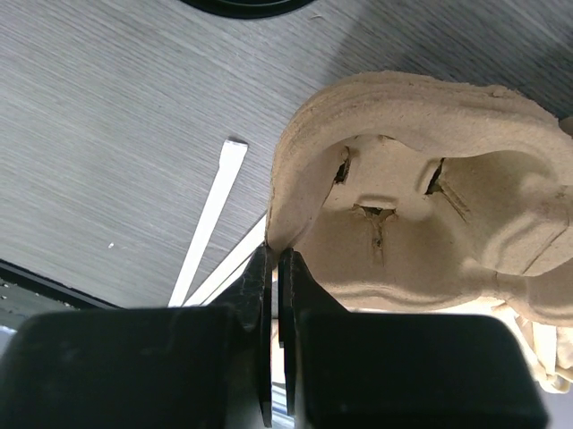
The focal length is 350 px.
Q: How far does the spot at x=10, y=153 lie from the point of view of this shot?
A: 0.242 metres.
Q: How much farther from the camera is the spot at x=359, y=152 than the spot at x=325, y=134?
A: 0.050 metres.
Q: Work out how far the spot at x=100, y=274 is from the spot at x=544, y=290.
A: 0.338 metres.
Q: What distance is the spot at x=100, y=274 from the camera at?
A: 0.326 metres.
